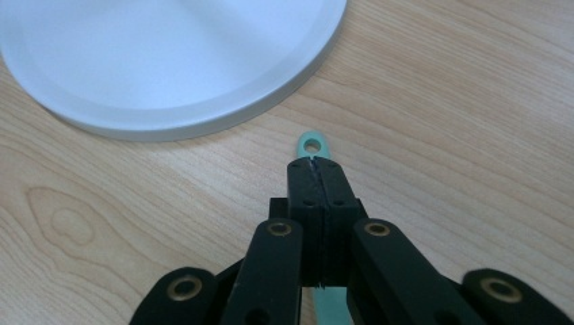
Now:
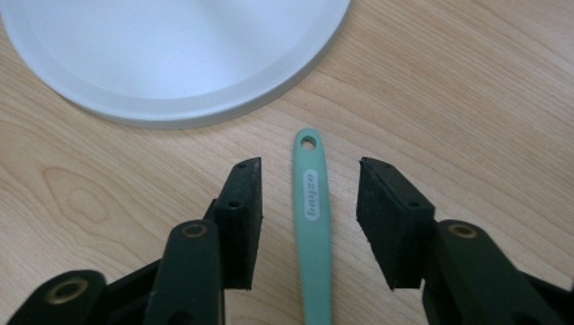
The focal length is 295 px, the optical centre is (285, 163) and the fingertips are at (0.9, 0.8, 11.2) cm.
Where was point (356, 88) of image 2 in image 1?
[358, 91]
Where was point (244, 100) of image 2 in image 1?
[242, 106]
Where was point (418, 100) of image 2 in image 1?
[425, 99]
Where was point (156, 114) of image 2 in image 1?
[150, 124]
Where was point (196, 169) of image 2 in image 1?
[193, 182]
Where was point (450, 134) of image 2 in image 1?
[462, 131]
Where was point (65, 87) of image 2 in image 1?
[56, 104]
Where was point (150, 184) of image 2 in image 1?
[143, 200]
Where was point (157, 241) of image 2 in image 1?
[149, 263]
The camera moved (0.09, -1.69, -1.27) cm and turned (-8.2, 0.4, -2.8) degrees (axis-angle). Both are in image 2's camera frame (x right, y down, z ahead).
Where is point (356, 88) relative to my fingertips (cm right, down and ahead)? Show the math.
Same point in image 1: (358, 91)
Lens distortion: small
Without the rotation = (358, 91) rotated by (8.2, -0.4, 2.8) degrees = (364, 48)
Shift in y = 48 - 88 = -40 px
Pixels from centre = 48 - 163 = -115 px
Depth = (focal length * move down - pixels from centre * move ahead) / shift = (295 * (-1.69) - (-115) * (-1.27)) / (-40) = (-498.55 - 146.05) / (-40) = -644.6 / (-40) = 16.1 cm
Right of the camera = (x - centre x) * depth / focal length = (356 - 285) * 16.1 / 295 = 3.9 cm
Down from the camera = (y - centre y) * depth / focal length = (88 - 163) * 16.1 / 295 = -4.1 cm
From the fingertips = (right, down, depth) - fingertips = (3.9, -4.1, 16.1) - (0.9, 0.8, 11.2) = (3.0, -4.9, 4.9) cm
Between the fingers? no
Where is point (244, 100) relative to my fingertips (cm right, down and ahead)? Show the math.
Same point in image 1: (242, 106)
Lens distortion: small
Without the rotation = (242, 106) rotated by (8.2, -0.4, 2.8) degrees = (242, 58)
Shift in y = 58 - 100 = -42 px
Pixels from centre = 58 - 163 = -105 px
Depth = (focal length * move down - pixels from centre * move ahead) / shift = (295 * (-1.69) - (-105) * (-1.27)) / (-42) = (-498.55 - 133.35) / (-42) = -631.9 / (-42) = 15.0 cm
Right of the camera = (x - centre x) * depth / focal length = (244 - 285) * 15.0 / 295 = -2.1 cm
Down from the camera = (y - centre y) * depth / focal length = (100 - 163) * 15.0 / 295 = -3.2 cm
From the fingertips = (right, down, depth) - fingertips = (-2.1, -3.2, 15.0) - (0.9, 0.8, 11.2) = (-3.0, -4.0, 3.8) cm
Between the fingers? no
